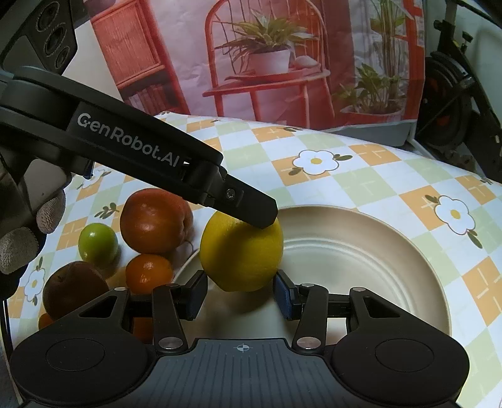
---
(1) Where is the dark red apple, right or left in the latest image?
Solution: left
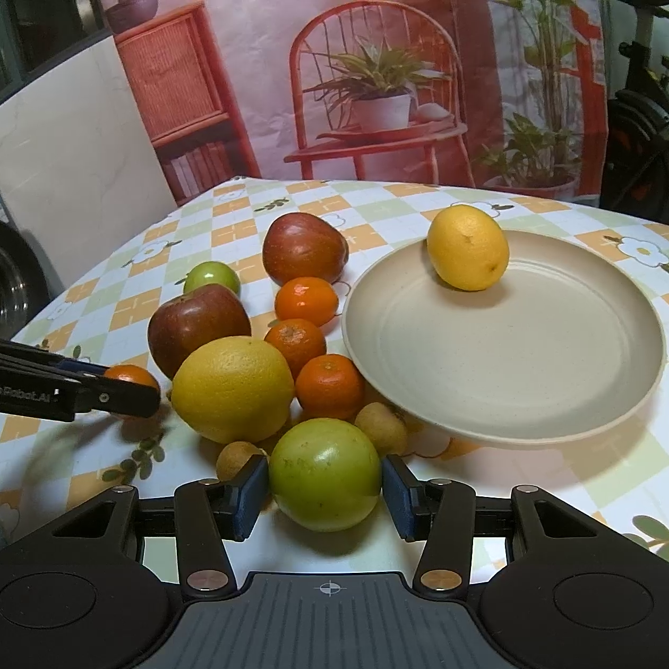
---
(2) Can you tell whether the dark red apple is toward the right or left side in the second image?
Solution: left
